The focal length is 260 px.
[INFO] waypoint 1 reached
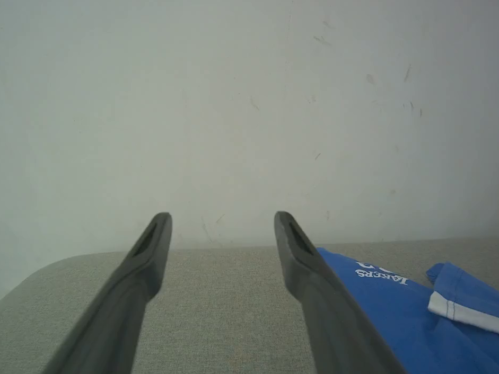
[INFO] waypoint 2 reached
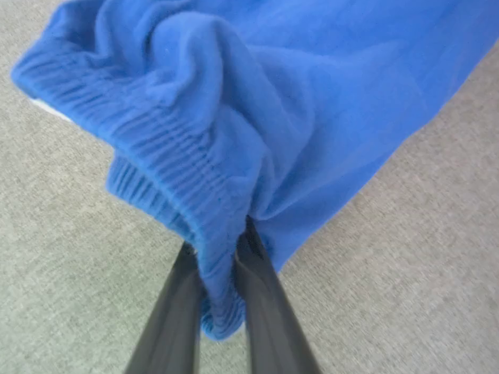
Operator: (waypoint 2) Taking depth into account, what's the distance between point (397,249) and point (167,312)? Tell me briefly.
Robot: Approximately 0.13 meters.
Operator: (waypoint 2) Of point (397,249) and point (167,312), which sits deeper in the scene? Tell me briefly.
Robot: Farther: point (397,249)
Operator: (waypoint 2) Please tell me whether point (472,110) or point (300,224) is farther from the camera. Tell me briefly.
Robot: Point (472,110), I'd say.
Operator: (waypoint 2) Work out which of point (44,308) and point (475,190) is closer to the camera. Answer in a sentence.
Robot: It looks like point (44,308) is nearer.
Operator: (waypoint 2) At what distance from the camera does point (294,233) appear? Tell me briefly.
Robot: Looks like 0.12 meters.
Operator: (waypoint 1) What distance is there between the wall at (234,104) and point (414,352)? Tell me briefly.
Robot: Straight line: 0.42 meters.
